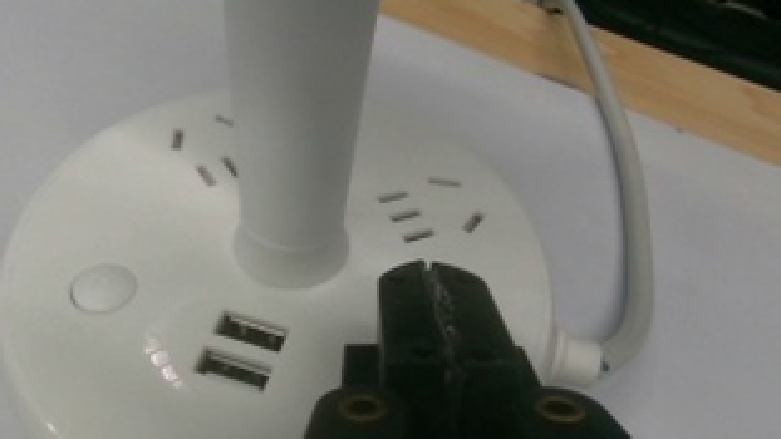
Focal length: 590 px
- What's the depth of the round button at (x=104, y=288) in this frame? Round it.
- 5 inches
